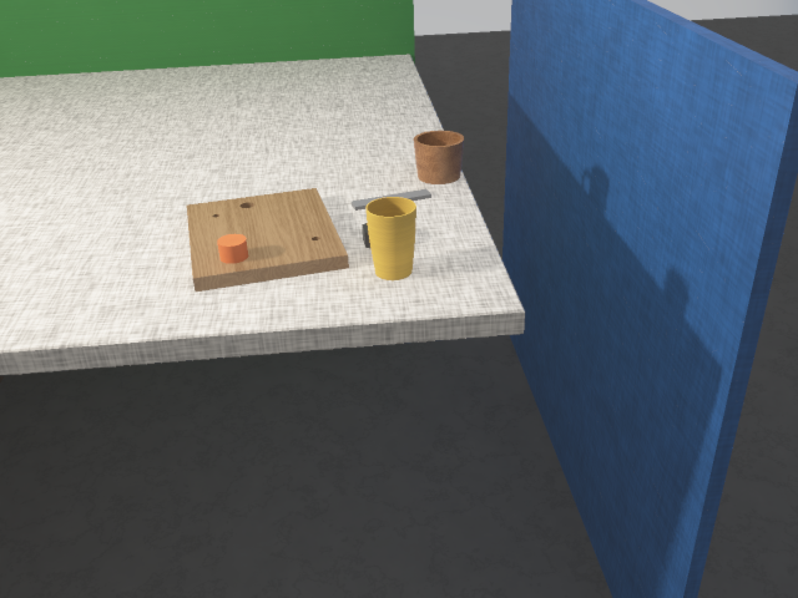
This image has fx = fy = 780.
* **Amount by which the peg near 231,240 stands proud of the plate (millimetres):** 22 millimeters
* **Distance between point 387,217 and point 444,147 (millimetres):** 286 millimeters
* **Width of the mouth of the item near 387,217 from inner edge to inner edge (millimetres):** 51 millimeters
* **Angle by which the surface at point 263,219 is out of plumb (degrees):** 90 deg
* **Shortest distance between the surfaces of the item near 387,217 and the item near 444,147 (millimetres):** 228 millimeters
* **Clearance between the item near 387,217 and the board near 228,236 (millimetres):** 29 millimeters
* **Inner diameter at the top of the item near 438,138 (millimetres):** 61 millimeters
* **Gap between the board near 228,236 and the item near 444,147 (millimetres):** 150 millimeters
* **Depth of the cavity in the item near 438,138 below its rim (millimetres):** 54 millimeters
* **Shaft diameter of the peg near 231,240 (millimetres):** 32 millimeters
